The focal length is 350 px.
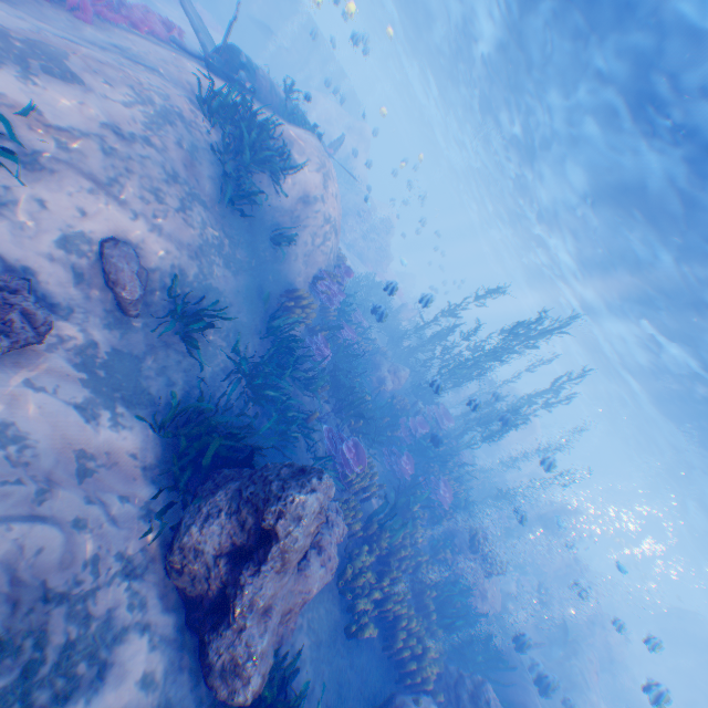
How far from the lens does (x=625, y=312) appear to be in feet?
69.5

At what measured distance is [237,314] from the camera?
8.58 m

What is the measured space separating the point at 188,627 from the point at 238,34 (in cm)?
3533

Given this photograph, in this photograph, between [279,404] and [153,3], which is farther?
[153,3]

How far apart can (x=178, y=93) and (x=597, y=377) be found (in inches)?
1665

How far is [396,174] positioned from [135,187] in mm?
20186

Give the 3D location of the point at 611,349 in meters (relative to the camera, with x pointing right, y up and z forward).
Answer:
(20.07, 0.39, 27.62)

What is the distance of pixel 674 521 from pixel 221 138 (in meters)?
59.2

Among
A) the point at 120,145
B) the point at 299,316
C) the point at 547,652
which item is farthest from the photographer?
the point at 547,652

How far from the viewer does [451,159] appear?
43.8 m

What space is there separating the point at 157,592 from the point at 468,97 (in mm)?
31943

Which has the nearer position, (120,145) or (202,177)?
(120,145)

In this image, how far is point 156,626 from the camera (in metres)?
4.18

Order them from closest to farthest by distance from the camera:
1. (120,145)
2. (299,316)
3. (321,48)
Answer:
(120,145) → (299,316) → (321,48)

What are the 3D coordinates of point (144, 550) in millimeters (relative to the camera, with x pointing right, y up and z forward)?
(-2688, -2518, 4539)

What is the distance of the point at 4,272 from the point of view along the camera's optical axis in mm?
4781

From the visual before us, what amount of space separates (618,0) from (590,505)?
67.1 metres

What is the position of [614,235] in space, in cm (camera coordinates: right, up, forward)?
(1268, 579, 1723)

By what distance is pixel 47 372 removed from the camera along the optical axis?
4.68 m

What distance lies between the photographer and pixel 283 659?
532 cm

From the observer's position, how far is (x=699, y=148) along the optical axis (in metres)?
10.1

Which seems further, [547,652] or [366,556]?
[547,652]

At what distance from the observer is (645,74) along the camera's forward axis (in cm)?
1034
